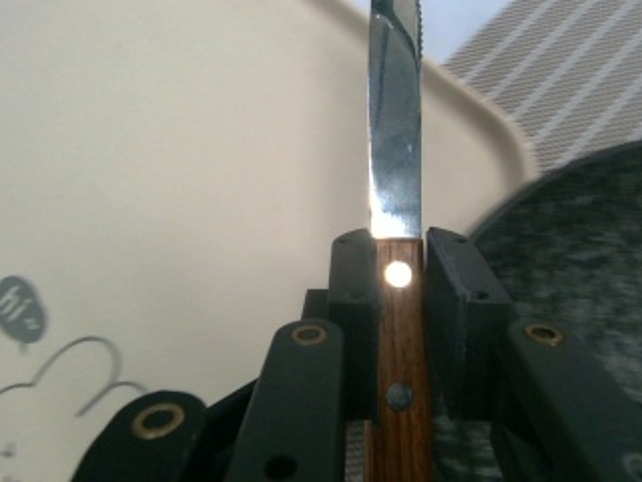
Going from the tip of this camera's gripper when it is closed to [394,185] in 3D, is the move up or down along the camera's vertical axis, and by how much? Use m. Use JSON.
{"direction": "up", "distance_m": 0.021}

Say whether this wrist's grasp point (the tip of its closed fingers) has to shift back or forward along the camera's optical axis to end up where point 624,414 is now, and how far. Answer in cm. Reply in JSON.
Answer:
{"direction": "back", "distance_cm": 6.0}

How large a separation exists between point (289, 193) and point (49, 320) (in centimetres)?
10.5

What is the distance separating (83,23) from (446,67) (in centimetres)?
17.8

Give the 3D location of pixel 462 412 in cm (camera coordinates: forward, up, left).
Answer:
(7.6, -3.1, -2.5)

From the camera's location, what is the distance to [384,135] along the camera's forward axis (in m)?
0.10

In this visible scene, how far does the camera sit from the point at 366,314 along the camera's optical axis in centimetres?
7.6

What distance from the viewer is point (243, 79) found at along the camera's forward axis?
0.19 meters

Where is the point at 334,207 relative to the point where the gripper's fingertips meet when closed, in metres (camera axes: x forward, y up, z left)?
(0.056, 0.021, 0.013)

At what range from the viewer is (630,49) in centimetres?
16.4

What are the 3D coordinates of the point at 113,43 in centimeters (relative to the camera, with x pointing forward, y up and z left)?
(21.5, 9.4, 9.8)

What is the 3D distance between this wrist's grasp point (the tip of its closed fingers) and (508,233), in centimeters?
4.4

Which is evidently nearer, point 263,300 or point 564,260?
point 564,260

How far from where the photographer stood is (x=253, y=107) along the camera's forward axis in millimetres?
188

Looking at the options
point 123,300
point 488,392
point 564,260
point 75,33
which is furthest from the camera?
point 75,33

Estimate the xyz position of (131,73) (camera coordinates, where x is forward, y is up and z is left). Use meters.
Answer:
(0.207, 0.077, 0.086)

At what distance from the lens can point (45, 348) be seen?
0.567 feet

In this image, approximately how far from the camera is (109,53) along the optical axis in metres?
0.21

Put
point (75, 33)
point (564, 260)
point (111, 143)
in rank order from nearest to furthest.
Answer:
point (564, 260) → point (111, 143) → point (75, 33)

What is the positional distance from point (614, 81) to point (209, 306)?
0.18 m

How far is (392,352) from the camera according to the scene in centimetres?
8.9

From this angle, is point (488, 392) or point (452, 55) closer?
point (488, 392)

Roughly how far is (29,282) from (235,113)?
0.11 meters

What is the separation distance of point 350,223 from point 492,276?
0.09 m

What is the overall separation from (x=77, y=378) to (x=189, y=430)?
0.435 ft

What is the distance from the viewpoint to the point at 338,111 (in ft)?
0.59

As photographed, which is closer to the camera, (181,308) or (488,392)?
(488,392)
